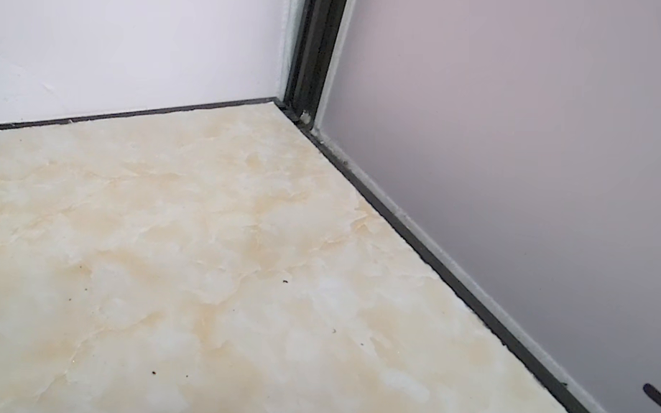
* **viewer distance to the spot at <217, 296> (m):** 0.286
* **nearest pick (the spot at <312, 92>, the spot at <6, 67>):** spot at <6, 67>
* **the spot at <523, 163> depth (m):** 0.392
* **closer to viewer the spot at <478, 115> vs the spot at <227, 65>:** spot at <478, 115>
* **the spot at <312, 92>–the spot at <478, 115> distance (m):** 0.196
